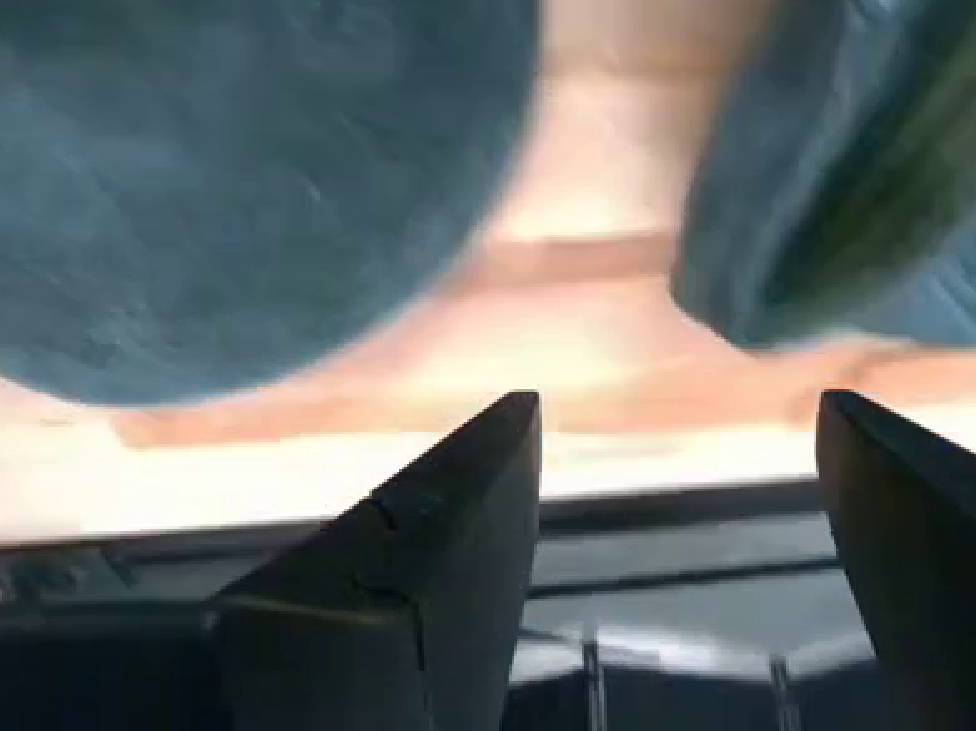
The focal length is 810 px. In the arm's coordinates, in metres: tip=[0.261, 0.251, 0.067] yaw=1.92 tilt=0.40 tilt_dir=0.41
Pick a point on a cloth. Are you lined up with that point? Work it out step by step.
Cloth: pixel (168, 43)
Spot straight below the gripper: (656, 116)
Offset right in the picture ≈ -0.070 m
Offset up in the picture ≈ 0.037 m
Picture right, in the arm's axes = (cos(yaw), sin(yaw)) = (cos(1.92), sin(1.92)) = (-0.342, 0.940)
Picture up, in the arm's axes = (-sin(yaw), cos(yaw)) = (-0.940, -0.342)
Move = offset right · picture right + offset up · picture up = -0.070 · (-0.342, 0.940) + 0.037 · (-0.940, -0.342) = (-0.011, -0.078) m
Goal = tip + move = (0.261, 0.251) + (-0.011, -0.078) = (0.250, 0.173) m
Distance to move = √((-0.011)² + (-0.078)²) = 0.079 m
Lined up (within 0.02 m)? 0.079 ≥ 0.02, so no
